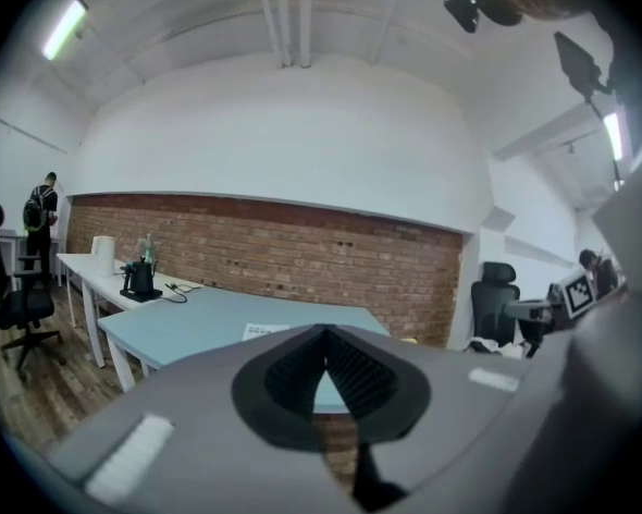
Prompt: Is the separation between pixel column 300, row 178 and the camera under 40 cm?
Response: no

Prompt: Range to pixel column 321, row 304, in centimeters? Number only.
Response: 112.0

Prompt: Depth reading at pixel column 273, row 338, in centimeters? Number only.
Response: 8.8

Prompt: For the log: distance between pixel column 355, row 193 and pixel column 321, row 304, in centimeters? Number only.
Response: 77.7

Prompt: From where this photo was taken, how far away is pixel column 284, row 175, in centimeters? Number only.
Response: 96.4

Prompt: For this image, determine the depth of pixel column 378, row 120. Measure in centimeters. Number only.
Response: 98.2

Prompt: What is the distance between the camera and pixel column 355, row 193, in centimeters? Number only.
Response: 99.3

